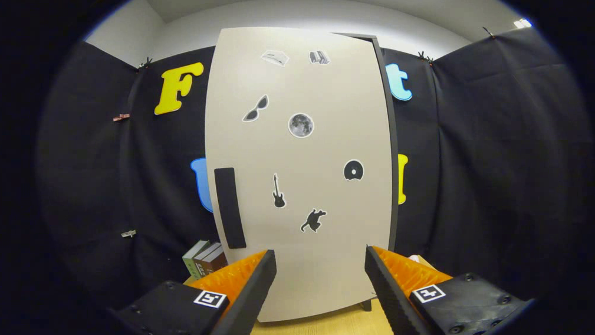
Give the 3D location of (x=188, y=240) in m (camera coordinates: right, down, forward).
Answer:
(-0.508, 0.374, 0.728)

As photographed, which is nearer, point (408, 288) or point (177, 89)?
point (408, 288)

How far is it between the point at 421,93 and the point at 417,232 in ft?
2.790

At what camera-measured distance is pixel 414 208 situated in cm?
83.2

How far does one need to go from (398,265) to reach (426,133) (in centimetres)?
94.3

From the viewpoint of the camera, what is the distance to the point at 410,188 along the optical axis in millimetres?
823

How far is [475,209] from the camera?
600 millimetres

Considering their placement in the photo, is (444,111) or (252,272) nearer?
(252,272)

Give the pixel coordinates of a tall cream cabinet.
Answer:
(301, 175)

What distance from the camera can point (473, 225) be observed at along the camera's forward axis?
597mm

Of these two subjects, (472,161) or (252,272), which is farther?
(472,161)

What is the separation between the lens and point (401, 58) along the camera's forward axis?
75.9 centimetres

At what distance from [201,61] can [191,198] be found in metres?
0.769

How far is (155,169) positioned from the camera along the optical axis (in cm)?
71.5

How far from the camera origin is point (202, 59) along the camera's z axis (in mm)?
759

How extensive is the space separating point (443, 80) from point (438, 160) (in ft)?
1.654

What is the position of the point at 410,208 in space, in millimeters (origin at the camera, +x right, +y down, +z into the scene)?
(564, 237, 832)

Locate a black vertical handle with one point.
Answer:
[229, 208]

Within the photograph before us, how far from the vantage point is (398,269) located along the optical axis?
92 millimetres
